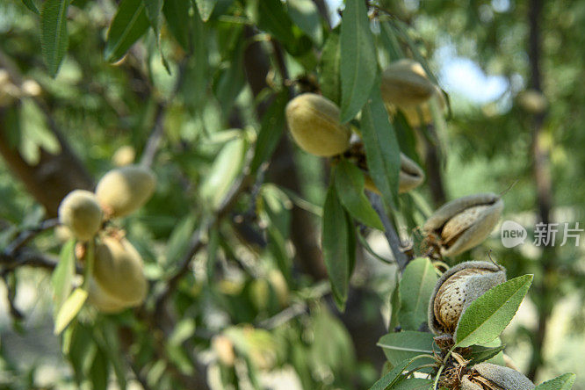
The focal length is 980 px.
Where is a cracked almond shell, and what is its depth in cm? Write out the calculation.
Pixel: (464, 222)
Opposite edges: (434, 238), (502, 202)
Span in the image = √((502 − 434)² + (238 − 202)²) = 77 px
True span ≈ 3.8 cm
Depth = focal length × true span / span in the image = 980 × 3.8 / 77 = 48.4 cm
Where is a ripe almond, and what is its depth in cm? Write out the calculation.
Pixel: (460, 292)
Opposite edges: (428, 324), (492, 263)
Span in the image = √((492 − 428)² + (324 − 263)²) = 88 px
True span ≈ 3.8 cm
Depth = focal length × true span / span in the image = 980 × 3.8 / 88 = 42.3 cm
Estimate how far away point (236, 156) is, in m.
0.665
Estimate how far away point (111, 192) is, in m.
0.609
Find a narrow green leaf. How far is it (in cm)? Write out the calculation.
Pixel: (335, 243)
Opposite edges: (330, 184), (342, 301)
Span in the image = √((342 − 330)² + (301 − 184)²) = 118 px
True span ≈ 5.9 cm
Depth = focal length × true span / span in the image = 980 × 5.9 / 118 = 49.0 cm
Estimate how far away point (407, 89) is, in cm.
51.5
